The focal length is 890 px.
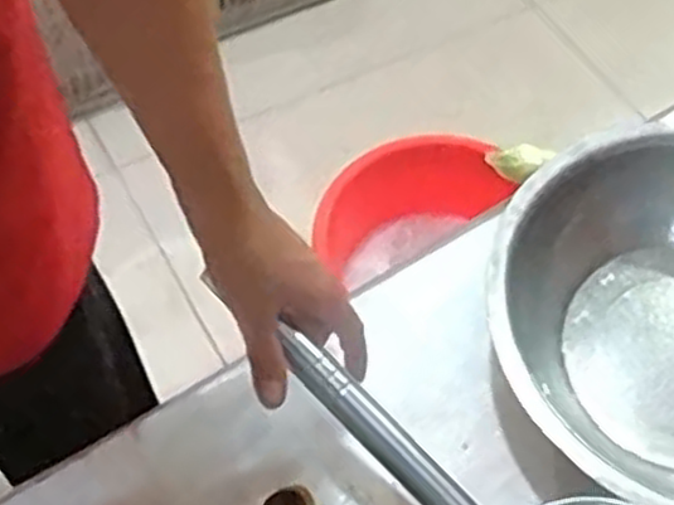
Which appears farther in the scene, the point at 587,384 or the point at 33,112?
the point at 587,384

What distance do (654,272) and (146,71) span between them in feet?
1.444

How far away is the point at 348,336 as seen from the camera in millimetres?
572

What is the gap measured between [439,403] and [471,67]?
1.068 m

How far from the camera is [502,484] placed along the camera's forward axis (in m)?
0.611

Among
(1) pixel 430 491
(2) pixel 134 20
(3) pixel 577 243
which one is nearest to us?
(2) pixel 134 20

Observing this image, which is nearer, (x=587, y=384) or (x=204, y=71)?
(x=204, y=71)

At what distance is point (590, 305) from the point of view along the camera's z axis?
0.679m

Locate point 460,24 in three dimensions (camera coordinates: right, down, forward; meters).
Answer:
(0.227, -0.415, 1.623)

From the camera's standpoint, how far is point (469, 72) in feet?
5.224

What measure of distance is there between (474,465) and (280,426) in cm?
13.9

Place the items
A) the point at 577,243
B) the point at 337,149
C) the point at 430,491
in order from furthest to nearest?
the point at 337,149 → the point at 577,243 → the point at 430,491

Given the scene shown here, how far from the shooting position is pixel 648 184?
2.206 feet

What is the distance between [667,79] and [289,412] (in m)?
1.216

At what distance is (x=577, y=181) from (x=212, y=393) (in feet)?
1.053

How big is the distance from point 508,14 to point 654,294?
3.485ft

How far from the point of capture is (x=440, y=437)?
63.1cm

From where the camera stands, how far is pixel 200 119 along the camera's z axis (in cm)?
45.2

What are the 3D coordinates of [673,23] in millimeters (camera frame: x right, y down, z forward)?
(645, -439, 1668)

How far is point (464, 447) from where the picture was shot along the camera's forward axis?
62.6 centimetres

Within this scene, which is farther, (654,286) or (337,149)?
(337,149)

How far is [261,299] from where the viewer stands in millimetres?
512

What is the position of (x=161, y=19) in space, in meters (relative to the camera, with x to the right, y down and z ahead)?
(-0.079, -0.106, 0.420)
